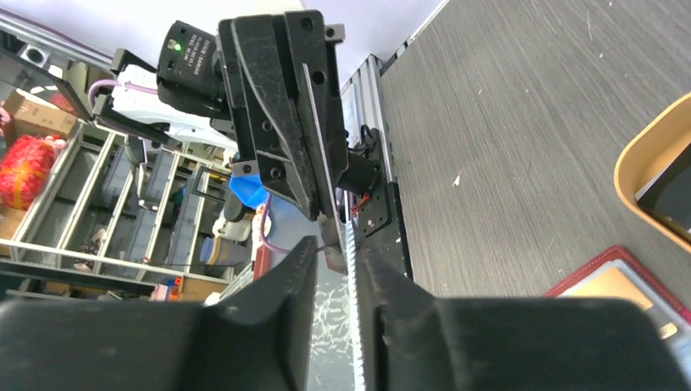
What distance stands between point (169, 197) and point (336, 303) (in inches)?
148.81

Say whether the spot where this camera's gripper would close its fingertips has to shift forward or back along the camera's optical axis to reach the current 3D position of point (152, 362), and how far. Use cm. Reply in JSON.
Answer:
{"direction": "back", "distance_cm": 10.7}

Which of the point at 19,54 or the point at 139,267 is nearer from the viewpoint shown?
the point at 19,54

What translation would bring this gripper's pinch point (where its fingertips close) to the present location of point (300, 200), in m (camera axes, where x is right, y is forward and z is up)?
(-0.019, 0.037, 0.018)

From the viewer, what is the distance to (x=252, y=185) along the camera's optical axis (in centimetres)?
97.8

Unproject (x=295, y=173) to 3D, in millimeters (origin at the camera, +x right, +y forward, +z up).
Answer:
(-24, 189, 14)

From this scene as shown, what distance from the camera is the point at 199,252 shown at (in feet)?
12.005

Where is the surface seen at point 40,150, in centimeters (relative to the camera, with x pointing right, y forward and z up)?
(-293.7, 340.1, 48.4)

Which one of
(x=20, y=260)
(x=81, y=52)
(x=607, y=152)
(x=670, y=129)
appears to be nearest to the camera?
(x=670, y=129)

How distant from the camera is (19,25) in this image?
2.209 feet

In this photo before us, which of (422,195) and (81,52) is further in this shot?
(81,52)

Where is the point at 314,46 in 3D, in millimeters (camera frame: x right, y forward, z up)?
(-15, 199, 87)

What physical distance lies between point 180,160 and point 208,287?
59.30 inches

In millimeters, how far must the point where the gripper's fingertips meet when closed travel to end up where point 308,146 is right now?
57

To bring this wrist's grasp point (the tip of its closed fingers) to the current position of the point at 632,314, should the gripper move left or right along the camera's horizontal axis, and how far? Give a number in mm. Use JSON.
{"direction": "right", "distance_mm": 31}

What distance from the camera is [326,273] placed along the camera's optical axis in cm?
63.5

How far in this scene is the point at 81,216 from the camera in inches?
138.96

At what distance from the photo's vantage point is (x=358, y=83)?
0.763 meters

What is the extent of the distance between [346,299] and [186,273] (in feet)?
11.196

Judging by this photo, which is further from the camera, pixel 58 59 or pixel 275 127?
pixel 58 59

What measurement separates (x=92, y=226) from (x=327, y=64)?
4.202 m

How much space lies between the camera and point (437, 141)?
49.7 centimetres

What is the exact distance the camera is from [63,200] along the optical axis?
3.521 m

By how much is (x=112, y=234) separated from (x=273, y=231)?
3434 millimetres

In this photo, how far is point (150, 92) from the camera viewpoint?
41.8 centimetres

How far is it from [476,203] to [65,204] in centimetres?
427.8

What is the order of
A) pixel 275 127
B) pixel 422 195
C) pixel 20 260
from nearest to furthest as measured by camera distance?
pixel 275 127, pixel 422 195, pixel 20 260
